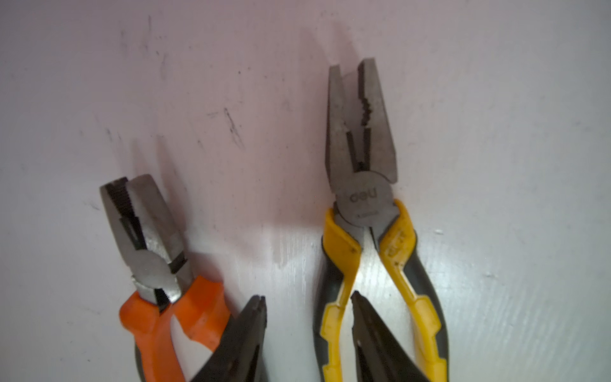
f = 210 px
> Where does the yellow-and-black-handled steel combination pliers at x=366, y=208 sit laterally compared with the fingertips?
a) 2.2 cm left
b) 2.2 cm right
b
